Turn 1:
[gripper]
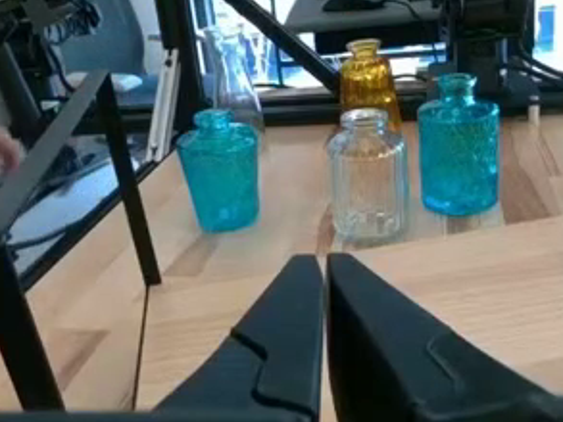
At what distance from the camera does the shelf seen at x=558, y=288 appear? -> 0.332 metres
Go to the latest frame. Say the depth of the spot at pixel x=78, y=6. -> 0.753 metres
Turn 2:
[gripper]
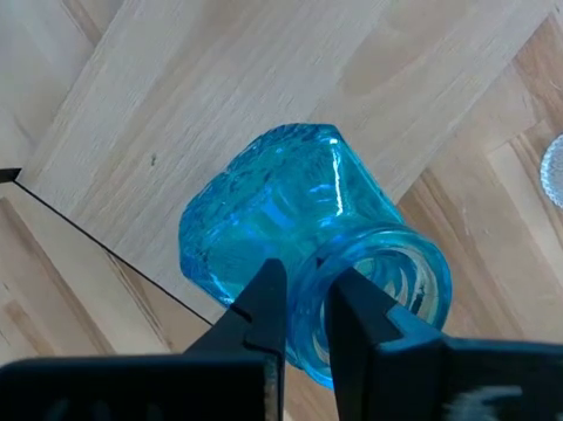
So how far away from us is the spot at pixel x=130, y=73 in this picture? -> 0.219 metres
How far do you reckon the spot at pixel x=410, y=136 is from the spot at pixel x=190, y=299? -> 0.165 metres
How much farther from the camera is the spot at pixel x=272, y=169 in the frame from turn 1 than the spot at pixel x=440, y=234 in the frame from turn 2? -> 0.380 metres
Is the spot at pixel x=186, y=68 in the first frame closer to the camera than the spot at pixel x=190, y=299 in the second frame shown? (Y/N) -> N
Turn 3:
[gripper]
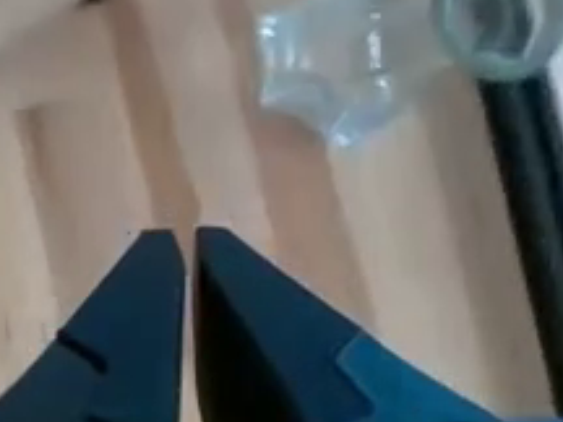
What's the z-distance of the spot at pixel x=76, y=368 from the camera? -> 0.068 metres
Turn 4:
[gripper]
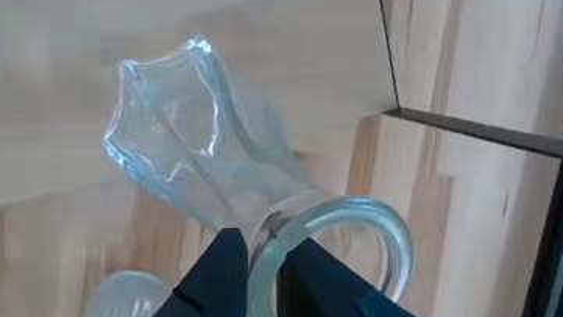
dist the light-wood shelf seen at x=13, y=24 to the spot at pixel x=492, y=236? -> 0.326 metres
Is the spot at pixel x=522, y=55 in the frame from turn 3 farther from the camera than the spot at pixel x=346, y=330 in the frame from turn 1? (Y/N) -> Y
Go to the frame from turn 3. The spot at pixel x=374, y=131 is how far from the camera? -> 0.353 metres
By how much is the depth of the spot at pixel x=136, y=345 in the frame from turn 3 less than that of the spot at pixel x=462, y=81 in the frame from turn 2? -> 0.141 metres
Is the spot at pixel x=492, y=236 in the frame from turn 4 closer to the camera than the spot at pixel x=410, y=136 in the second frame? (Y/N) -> N
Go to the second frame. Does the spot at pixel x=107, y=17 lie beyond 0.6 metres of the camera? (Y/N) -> N
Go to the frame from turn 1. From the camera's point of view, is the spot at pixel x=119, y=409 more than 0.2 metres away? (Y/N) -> Y
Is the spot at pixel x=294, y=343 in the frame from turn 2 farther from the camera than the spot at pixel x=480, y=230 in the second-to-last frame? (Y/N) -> N
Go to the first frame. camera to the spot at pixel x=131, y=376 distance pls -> 0.380 metres
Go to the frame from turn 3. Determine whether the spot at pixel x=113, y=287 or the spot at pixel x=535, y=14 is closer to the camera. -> the spot at pixel x=113, y=287
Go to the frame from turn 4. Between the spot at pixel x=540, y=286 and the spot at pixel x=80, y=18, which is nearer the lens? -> the spot at pixel x=80, y=18
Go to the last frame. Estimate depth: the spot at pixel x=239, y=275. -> 0.080 metres
